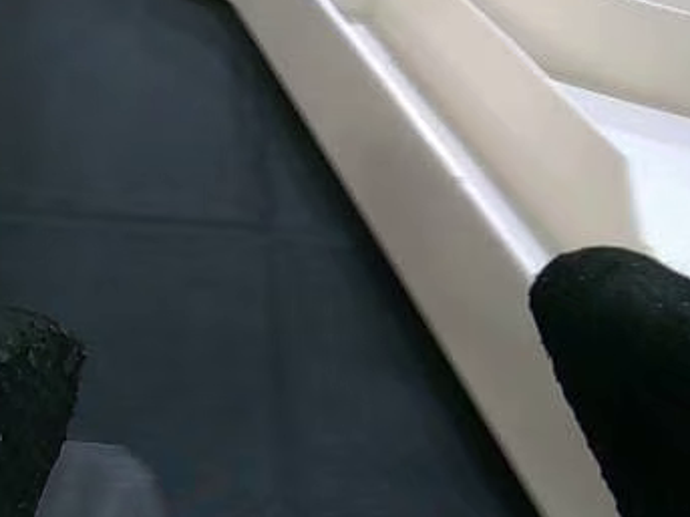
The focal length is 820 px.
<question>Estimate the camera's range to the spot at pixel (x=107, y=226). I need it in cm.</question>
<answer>21.2 cm.</answer>
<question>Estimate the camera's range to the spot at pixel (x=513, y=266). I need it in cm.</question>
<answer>18.0 cm.</answer>
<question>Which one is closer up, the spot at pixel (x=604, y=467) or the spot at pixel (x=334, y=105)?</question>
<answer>The spot at pixel (x=604, y=467).</answer>
